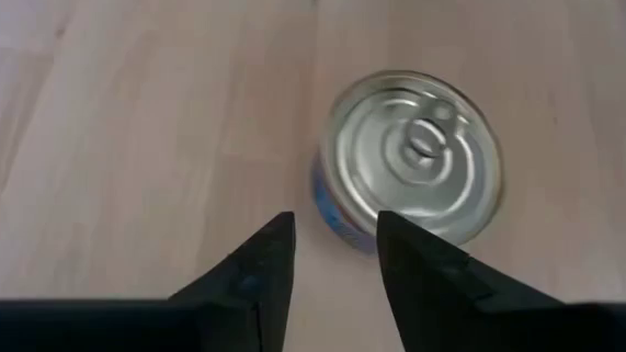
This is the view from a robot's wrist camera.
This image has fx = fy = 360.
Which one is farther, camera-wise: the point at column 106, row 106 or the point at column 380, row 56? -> point at column 380, row 56
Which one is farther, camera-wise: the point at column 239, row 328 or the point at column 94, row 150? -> point at column 94, row 150
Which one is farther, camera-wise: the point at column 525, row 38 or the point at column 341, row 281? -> point at column 525, row 38
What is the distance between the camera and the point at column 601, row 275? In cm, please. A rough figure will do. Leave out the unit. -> 21
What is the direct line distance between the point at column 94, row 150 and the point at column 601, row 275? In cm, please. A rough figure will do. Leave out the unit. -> 28
